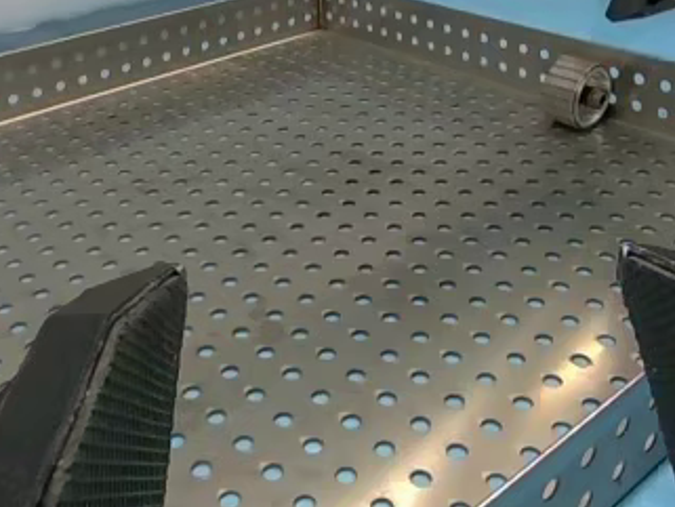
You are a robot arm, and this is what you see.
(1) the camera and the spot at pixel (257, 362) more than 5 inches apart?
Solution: yes
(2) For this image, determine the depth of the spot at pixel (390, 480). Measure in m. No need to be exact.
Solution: Roughly 0.23 meters from the viewpoint.
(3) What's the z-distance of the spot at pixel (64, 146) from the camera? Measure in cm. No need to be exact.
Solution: It's 42 centimeters away.
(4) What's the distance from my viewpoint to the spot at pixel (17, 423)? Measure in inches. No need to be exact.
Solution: It's roughly 3 inches from the lens.
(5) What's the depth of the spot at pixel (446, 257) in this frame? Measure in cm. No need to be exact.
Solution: It's roughly 32 centimeters from the lens.
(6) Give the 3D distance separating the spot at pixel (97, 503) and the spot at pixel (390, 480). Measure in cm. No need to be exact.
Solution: roughly 17 centimeters
